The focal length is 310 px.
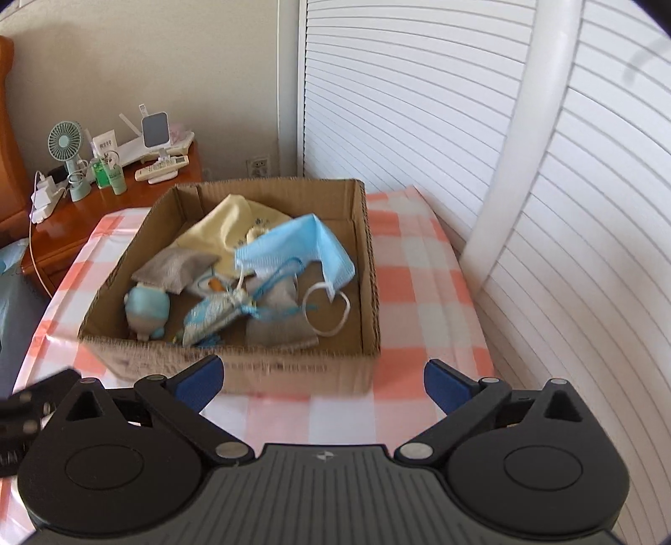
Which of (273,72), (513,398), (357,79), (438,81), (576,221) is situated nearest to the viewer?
(513,398)

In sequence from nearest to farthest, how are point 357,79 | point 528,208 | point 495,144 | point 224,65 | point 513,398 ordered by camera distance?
point 513,398
point 528,208
point 495,144
point 357,79
point 224,65

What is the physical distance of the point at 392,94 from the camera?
0.466 metres

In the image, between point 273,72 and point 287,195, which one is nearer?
point 287,195

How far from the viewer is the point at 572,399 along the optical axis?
6.6 centimetres

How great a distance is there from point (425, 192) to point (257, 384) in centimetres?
40.4

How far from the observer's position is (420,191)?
49.9 centimetres

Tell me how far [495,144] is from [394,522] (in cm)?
40.5

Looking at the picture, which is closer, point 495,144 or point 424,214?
point 495,144

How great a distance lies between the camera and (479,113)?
323mm

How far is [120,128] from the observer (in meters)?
0.683

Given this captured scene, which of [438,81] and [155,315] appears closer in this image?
[155,315]

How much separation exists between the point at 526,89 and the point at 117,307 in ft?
1.507

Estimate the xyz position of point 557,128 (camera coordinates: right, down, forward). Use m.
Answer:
(0.216, -0.150, 0.205)

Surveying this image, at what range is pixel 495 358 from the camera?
381 mm

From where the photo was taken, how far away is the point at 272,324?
0.270 m

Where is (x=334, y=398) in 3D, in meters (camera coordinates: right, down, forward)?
(0.006, 0.098, 0.264)

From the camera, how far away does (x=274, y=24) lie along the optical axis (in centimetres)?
65.5

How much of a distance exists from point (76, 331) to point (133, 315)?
0.136 metres

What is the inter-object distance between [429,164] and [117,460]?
51.2 centimetres

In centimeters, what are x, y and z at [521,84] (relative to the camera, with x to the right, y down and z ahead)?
(19.4, -20.3, 21.7)

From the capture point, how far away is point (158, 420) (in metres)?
0.066

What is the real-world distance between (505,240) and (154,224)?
0.414 m
